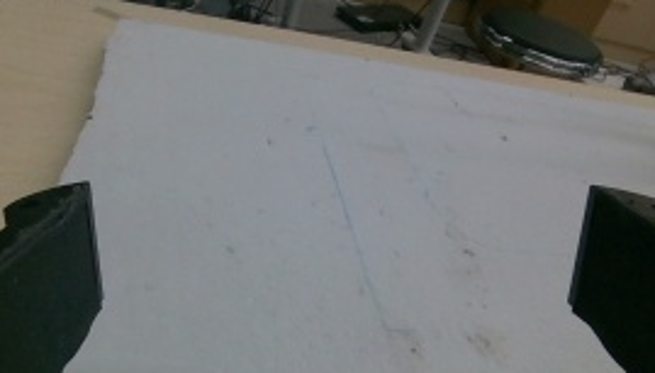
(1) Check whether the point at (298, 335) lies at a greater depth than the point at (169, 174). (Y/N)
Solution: N
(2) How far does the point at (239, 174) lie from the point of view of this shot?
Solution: 0.270 m
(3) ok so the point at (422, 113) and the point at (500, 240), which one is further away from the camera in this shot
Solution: the point at (422, 113)
